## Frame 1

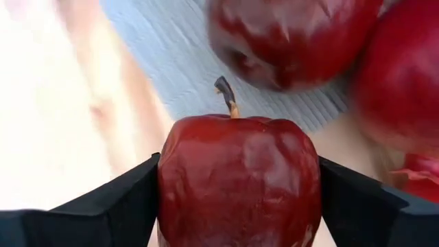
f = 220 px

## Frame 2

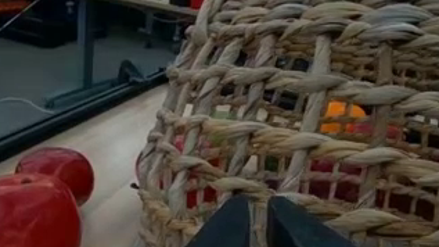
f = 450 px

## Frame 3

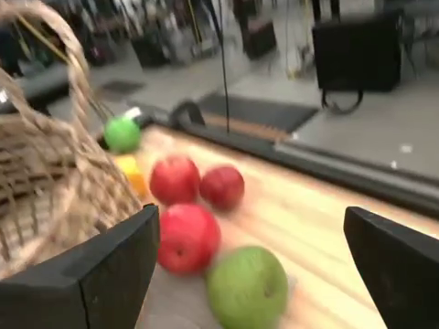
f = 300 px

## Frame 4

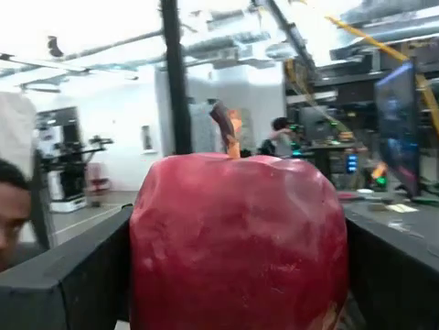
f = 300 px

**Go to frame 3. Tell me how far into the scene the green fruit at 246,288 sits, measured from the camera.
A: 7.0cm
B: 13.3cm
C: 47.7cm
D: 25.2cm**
D

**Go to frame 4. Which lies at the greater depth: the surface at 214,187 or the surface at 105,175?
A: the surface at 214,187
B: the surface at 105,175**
B

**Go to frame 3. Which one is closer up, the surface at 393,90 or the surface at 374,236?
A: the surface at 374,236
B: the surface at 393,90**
A

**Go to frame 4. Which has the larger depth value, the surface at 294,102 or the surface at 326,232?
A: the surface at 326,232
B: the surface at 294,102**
B

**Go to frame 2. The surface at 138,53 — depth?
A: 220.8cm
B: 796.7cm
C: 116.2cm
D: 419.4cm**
D

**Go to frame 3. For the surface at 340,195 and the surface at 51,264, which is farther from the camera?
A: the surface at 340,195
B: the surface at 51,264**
A

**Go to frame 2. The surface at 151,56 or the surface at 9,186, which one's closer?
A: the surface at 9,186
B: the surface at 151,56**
A

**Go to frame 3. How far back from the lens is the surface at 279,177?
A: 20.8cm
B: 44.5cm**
B

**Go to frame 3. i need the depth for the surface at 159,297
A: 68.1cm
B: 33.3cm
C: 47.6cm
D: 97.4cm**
B

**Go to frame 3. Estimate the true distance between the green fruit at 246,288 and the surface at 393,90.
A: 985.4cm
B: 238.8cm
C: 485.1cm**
B

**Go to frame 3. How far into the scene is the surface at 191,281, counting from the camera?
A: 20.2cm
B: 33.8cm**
B

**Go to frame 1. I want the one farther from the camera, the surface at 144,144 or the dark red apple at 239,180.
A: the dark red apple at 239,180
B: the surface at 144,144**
B

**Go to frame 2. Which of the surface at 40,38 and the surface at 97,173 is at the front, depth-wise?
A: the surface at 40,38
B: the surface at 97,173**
B

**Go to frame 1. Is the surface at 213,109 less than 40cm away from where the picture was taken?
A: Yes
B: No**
A

